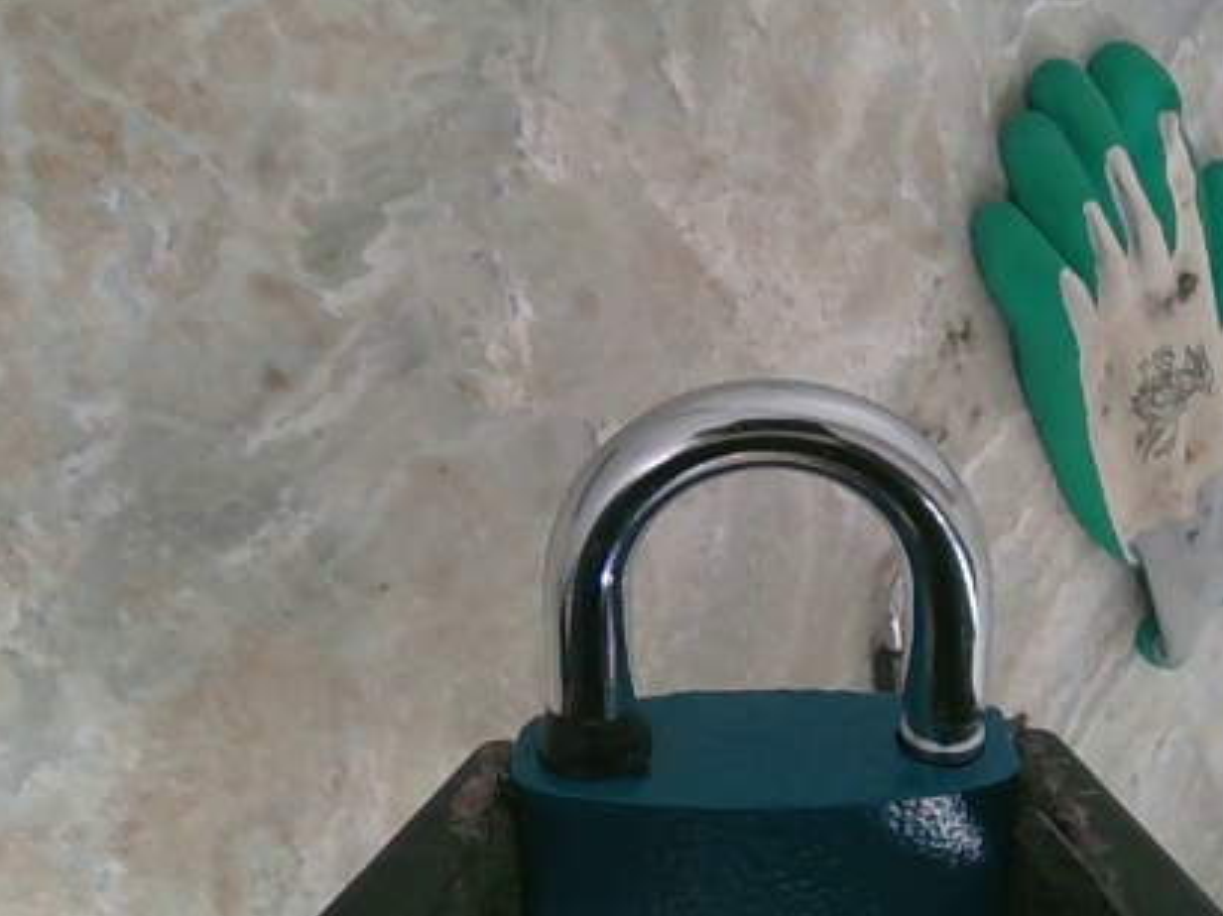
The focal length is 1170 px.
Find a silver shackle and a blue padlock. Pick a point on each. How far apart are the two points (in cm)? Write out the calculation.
Silver shackle: at (703, 435), depth ≈ 8.0 cm
Blue padlock: at (763, 869), depth ≈ 8.2 cm
Offset across the image ≈ 3.1 cm
Depth offset = 8.2 - 8.0 = 0.2 cm
Total distance = √(offset across the image² + depth offset²) = √(3.1² + 0.2²) = 3.1 cm
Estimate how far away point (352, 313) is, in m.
0.234
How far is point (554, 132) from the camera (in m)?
0.258
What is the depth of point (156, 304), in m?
0.211
